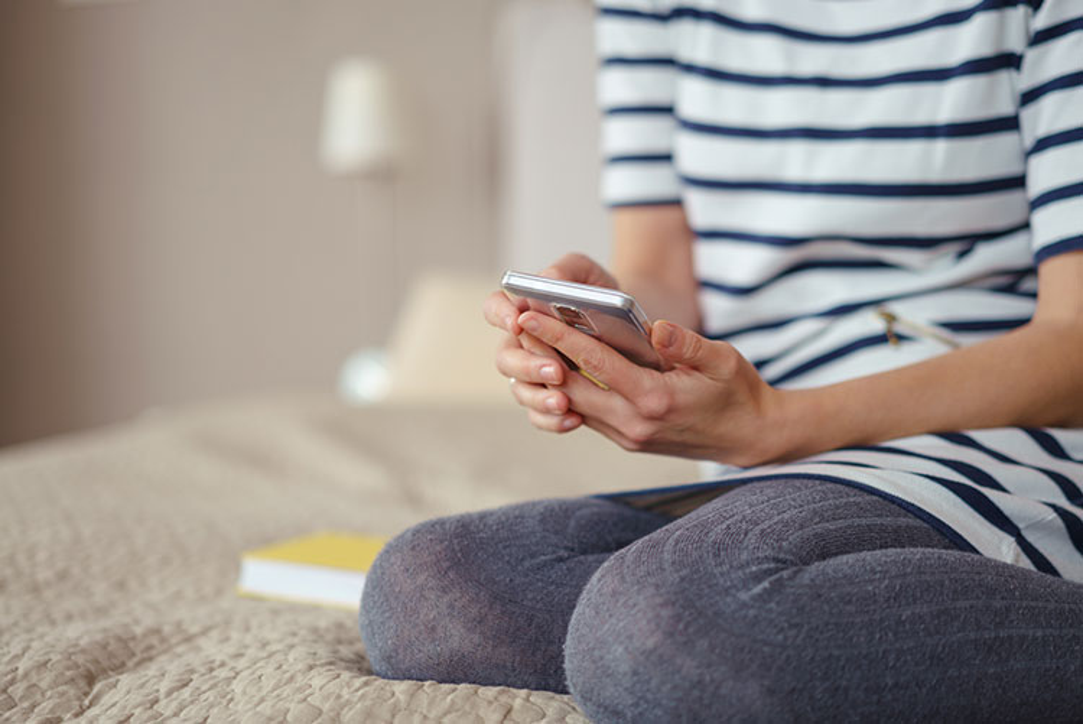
Operator: How far does the smartphone seen at (589, 312) lie from the point of view of this shot (cm)? A rough figure will do.
Robot: 94 cm
